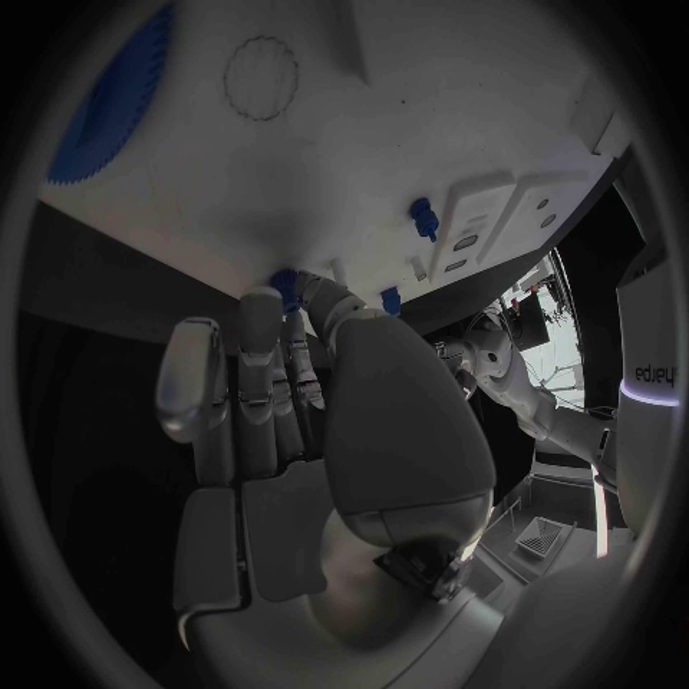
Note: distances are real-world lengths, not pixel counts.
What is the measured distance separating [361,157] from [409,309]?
0.263 meters

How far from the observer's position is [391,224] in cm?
11.4

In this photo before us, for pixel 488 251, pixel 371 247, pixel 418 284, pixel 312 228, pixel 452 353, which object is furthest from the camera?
pixel 452 353

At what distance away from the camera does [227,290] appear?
0.119m

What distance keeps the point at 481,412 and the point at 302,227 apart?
4.867 ft

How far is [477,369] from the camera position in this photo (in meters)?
0.320

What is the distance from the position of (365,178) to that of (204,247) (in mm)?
87

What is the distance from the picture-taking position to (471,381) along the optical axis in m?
0.278

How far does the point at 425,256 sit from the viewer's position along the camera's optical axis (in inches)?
6.29

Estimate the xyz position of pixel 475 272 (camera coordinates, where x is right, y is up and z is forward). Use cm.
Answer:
(19.2, 8.2, 22.7)

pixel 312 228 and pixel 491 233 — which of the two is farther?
pixel 491 233

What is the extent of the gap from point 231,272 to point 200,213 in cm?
4.3

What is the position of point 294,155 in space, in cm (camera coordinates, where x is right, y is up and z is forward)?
(-1.8, 6.0, 6.1)

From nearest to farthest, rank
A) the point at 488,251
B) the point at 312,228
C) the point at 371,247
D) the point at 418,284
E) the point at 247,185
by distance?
the point at 247,185
the point at 312,228
the point at 371,247
the point at 488,251
the point at 418,284

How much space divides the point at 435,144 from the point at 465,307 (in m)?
0.473

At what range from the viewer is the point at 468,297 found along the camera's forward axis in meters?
0.358

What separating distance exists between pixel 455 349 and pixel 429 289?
128 mm

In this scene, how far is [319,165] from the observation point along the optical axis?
68mm

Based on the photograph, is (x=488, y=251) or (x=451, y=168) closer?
(x=451, y=168)

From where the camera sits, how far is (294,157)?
6.2cm

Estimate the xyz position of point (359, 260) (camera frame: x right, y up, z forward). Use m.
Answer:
(0.015, 0.051, 0.142)

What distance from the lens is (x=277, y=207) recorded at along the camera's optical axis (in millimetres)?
80

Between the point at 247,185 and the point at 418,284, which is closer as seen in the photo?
the point at 247,185
